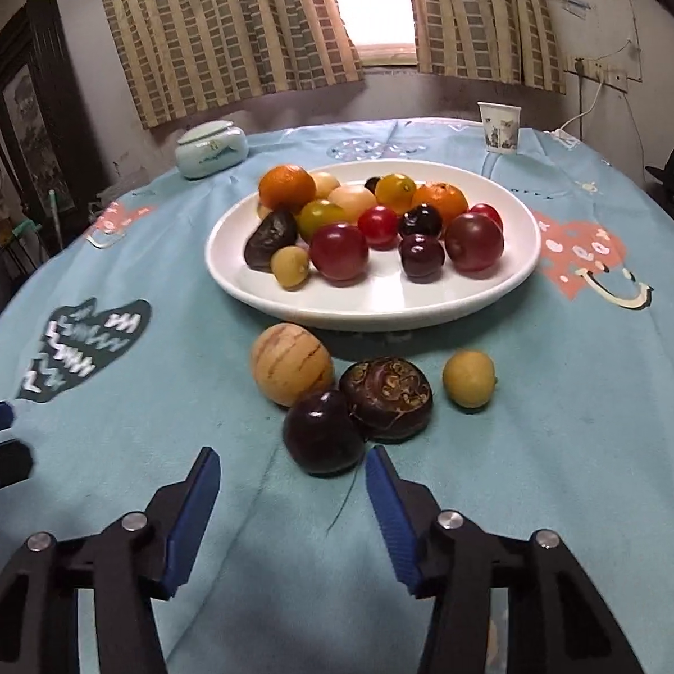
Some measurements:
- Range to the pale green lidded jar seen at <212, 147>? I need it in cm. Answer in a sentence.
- The pale green lidded jar seen at <212, 147> lies at roughly 48.9 centimeters from the camera.
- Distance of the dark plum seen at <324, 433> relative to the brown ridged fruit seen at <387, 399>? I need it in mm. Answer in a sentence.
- The distance of the brown ridged fruit seen at <387, 399> from the dark plum seen at <324, 433> is about 32 millimeters.
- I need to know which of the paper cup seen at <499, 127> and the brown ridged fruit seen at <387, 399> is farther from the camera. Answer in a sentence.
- Of the paper cup seen at <499, 127> and the brown ridged fruit seen at <387, 399>, the more distant from the viewpoint is the paper cup.
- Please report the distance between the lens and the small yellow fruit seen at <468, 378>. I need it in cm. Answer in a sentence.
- Looking through the camera, the small yellow fruit seen at <468, 378> is about 14.1 centimeters away.
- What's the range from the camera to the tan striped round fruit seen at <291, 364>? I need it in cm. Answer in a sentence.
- Looking through the camera, the tan striped round fruit seen at <291, 364> is about 15.1 centimeters away.
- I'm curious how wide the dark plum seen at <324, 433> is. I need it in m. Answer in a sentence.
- The width of the dark plum seen at <324, 433> is 0.029 meters.
